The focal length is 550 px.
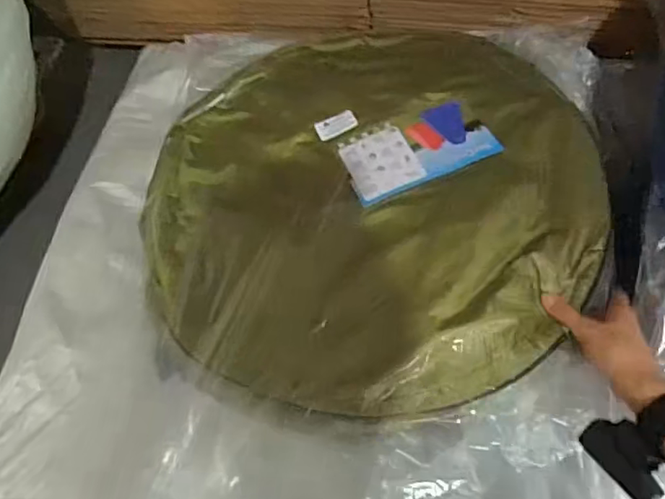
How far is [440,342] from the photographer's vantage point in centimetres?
51.8

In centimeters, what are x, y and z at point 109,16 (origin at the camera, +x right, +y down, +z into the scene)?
(-43.1, -45.8, 111.0)

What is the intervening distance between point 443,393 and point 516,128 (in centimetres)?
33.8

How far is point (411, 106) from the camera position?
687mm

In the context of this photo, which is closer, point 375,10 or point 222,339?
point 222,339

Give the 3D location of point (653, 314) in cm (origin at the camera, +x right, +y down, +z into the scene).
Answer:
(33.2, 6.7, 54.3)

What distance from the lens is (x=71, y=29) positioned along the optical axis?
1.106 m

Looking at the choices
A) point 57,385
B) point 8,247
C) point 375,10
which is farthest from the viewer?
point 8,247

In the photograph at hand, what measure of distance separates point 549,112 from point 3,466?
77.1 centimetres

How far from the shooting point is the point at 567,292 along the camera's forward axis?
1.812 ft

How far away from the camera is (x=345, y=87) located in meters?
0.717

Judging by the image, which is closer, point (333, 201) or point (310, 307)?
point (310, 307)

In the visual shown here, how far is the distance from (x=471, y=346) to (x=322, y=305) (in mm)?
154

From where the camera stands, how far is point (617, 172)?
74.5 centimetres

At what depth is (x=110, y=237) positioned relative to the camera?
850 millimetres

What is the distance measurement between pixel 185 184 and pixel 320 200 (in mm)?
183

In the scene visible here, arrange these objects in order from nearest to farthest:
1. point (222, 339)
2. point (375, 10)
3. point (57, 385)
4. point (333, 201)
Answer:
point (222, 339), point (333, 201), point (57, 385), point (375, 10)

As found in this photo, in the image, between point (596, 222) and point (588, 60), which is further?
point (588, 60)

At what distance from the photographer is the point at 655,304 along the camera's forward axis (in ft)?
1.785

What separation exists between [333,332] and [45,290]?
0.441 m

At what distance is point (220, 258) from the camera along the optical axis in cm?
61.7

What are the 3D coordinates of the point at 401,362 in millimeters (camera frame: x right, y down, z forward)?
(67, 107, 527)

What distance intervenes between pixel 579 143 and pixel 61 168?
0.938m
